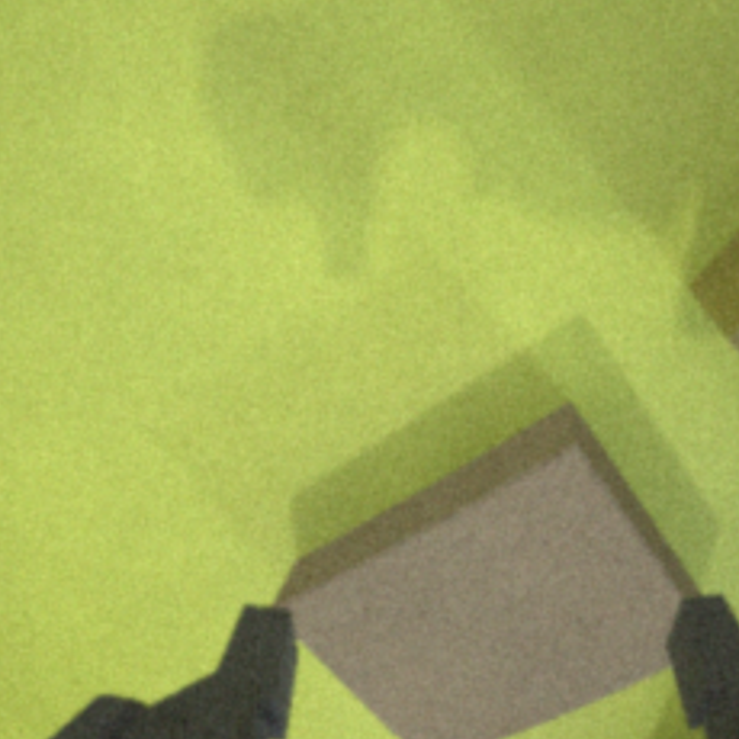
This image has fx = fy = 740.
Which is further off, the box near (493, 596) or pixel (261, 522)?
Checking the box near (493, 596) against pixel (261, 522), the farther from the camera turns out to be pixel (261, 522).
Given pixel (518, 20) and pixel (236, 348), return the one closer to the camera.
When pixel (518, 20) and pixel (236, 348) are compared by distance to the camera, the closer is pixel (518, 20).
How far is it from pixel (43, 695) over to the box near (493, 596)? Give it in millimetres.
Measured point to point, pixel (43, 695) and the box near (493, 596) are 177 mm apart.
Distance to pixel (43, 695) exceeds distance to pixel (277, 107) by how much? Give it in millimetres.
The range offset of pixel (43, 695) beyond pixel (277, 107) is 87 mm.
depth of pixel (181, 36)
Give it in millimetres.
The camera is separated from pixel (181, 36) by 141 mm.
Quick check: how far is pixel (277, 107) from pixel (181, 36)? Give it in millimetres.
Measured in 3D, the distance from pixel (277, 107) to pixel (181, 36) is 27 mm.
Need depth of pixel (40, 8) from the camera. Give it in millimetres.
The z-distance from the camera to pixel (40, 8) is 145 mm.
